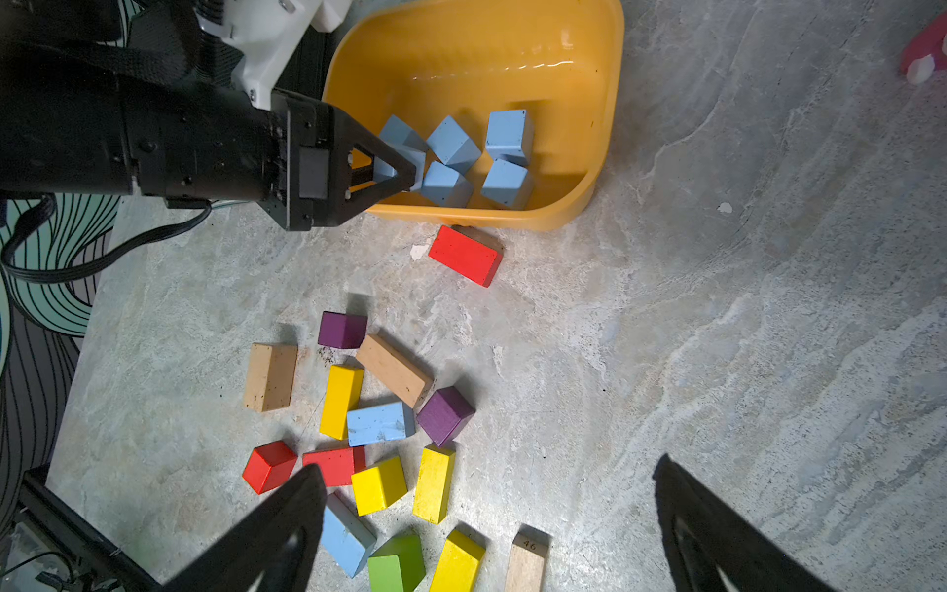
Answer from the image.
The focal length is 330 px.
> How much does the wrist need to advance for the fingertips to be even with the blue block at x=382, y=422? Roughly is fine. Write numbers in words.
fifteen centimetres
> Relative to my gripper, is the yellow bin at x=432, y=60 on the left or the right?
left
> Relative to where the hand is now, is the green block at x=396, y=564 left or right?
left
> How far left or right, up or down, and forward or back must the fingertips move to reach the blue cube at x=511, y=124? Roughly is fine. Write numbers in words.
right two centimetres, up eight centimetres and forward twenty-three centimetres
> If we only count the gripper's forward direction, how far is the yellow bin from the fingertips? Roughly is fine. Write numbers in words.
thirty-two centimetres
